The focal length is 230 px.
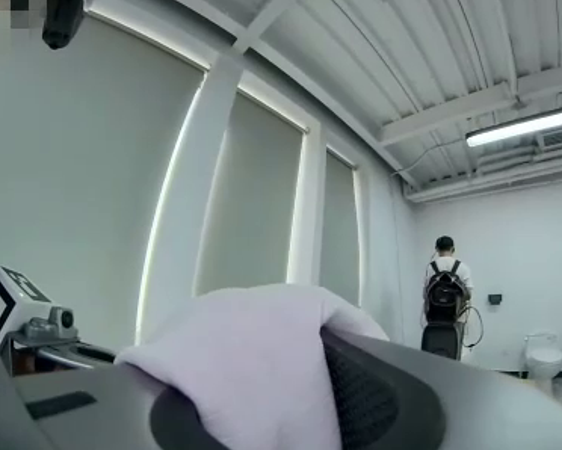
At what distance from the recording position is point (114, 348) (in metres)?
0.97

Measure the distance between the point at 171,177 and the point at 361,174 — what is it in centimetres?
203.6

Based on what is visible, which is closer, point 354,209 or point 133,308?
point 133,308

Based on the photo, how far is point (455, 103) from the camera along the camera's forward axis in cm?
163.8

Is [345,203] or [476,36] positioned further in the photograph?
[345,203]

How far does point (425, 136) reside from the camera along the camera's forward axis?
88.40 inches

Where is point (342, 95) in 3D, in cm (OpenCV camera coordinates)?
(56.0, -123.5, 194.8)

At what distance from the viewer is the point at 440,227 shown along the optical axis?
9.332 ft

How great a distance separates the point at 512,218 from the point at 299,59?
122.80 inches

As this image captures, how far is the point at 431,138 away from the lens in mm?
2241

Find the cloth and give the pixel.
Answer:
(253, 391)

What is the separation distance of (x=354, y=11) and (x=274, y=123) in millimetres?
1055

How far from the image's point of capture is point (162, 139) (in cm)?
127.6

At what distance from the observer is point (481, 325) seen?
81.88 inches

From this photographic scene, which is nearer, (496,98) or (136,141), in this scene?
(136,141)

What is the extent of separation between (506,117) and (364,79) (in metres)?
1.60

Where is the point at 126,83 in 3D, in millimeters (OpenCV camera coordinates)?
(-953, -832, 1131)

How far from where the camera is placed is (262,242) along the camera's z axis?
162.2 centimetres

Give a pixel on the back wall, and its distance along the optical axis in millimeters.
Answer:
(518, 245), 1957 millimeters
